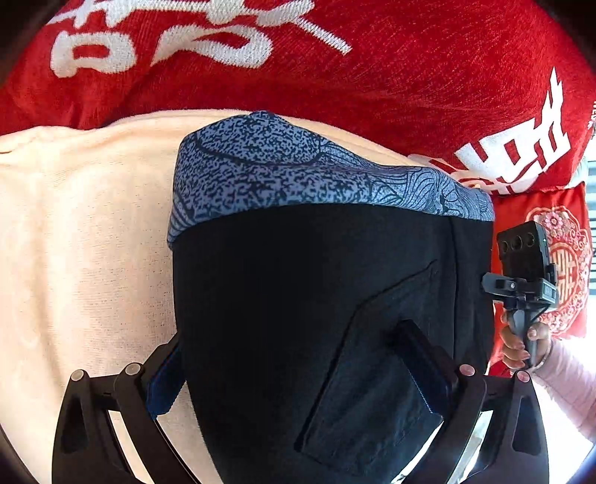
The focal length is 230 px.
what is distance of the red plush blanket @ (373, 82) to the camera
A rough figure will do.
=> Approximately 11 cm
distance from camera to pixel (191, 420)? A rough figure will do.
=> Approximately 10 cm
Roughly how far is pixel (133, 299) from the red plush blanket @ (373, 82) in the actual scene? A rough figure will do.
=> Approximately 19 cm
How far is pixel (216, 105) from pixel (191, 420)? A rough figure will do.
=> Approximately 20 cm
